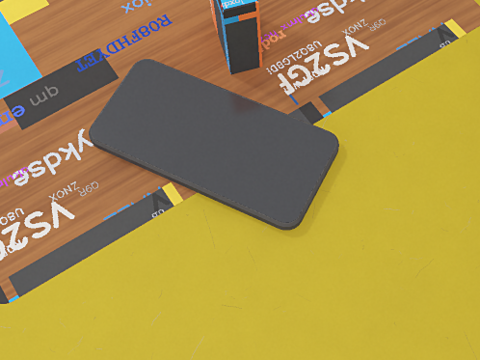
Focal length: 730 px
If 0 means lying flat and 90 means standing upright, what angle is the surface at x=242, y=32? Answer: 90 deg
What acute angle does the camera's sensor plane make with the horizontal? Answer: 28 deg
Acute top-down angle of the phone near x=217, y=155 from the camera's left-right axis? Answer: 28 deg
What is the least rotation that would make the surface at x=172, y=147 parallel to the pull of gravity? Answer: 90 deg
